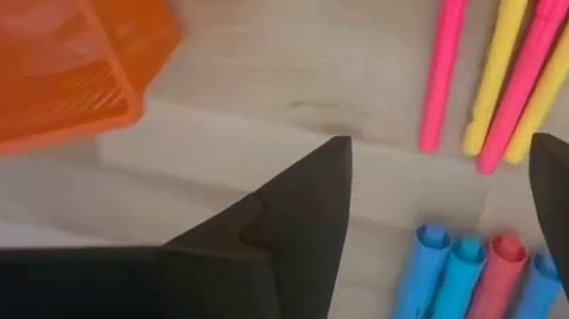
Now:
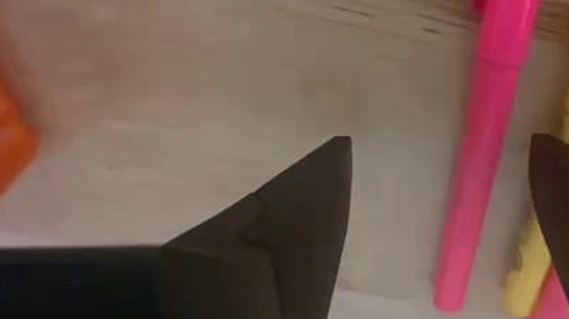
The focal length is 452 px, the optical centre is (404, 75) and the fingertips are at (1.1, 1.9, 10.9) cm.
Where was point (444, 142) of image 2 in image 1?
[426, 36]
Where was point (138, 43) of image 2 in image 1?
out of view
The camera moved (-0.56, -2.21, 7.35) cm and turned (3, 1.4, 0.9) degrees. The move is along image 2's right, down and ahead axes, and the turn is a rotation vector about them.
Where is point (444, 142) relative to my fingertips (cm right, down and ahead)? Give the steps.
Same point in image 1: (426, 36)
Lens distortion: small
Without the rotation = (426, 36) rotated by (-3, -1.4, -0.9) degrees = (414, 60)
Shift in y = 60 − 142 = -82 px
Pixels from centre = 60 − 75 = -15 px
Depth = (focal length × move down − pixels from centre × move ahead) ÷ shift = (452 × (-2.21) − (-15) × 7.35) ÷ (-82) = (-998.92 − (-110.25)) ÷ (-82) = -888.67 ÷ (-82) = 10.8 cm
Right of the camera = (x − centre x) × depth ÷ focal length = (444 − 404) × 10.8 ÷ 452 = 1.0 cm
Down from the camera = (y − centre y) × depth ÷ focal length = (142 − 75) × 10.8 ÷ 452 = 1.6 cm
From the fingertips = (right, down, depth) − fingertips = (1.0, 1.6, 10.8) − (1.1, 1.9, 10.9) = (-0.1, -0.3, -0.1) cm
If I closed now, would that point be between the fingertips? yes
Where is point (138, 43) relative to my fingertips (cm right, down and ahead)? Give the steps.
Same point in image 1: out of view, so can't triangulate
Depth by eye ≈ 10.7 cm
Right of the camera = (x − centre x) × depth ÷ focal length = (138 − 404) × 10.7 ÷ 452 = -6.3 cm
Down from the camera = (y − centre y) × depth ÷ focal length = (43 − 75) × 10.7 ÷ 452 = -0.8 cm
From the fingertips = (right, down, depth) − fingertips = (-6.3, -0.8, 10.7) − (1.1, 1.9, 10.9) = (-7.4, -2.7, -0.2) cm
If I closed now, would that point be between the fingertips? no
